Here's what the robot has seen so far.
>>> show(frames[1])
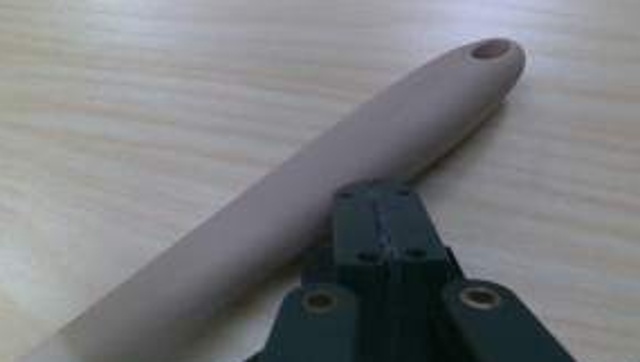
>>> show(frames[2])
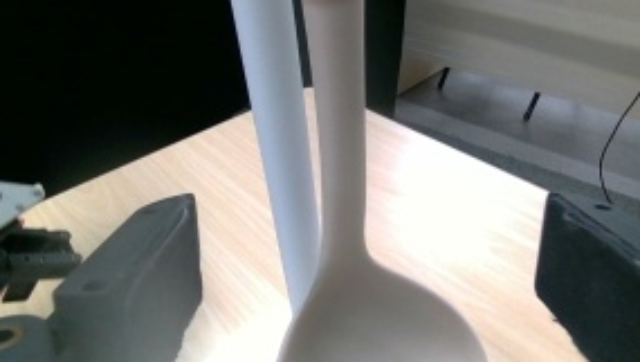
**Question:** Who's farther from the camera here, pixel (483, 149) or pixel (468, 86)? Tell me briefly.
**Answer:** My answer is pixel (468, 86).

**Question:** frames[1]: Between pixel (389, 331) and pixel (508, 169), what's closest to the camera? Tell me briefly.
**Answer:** That's pixel (389, 331).

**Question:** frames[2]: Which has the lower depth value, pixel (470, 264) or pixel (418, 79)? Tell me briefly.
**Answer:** It looks like pixel (470, 264) is nearer.

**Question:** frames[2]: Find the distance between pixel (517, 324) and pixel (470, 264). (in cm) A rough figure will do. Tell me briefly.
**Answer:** The distance is about 7 centimeters.

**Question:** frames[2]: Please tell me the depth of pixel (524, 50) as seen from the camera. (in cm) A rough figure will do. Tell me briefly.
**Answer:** It's 156 centimeters away.

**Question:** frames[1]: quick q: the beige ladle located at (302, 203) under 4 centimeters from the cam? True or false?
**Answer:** false

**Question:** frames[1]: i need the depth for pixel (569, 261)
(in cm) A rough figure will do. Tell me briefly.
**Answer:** The camera is 11 centimeters from pixel (569, 261).

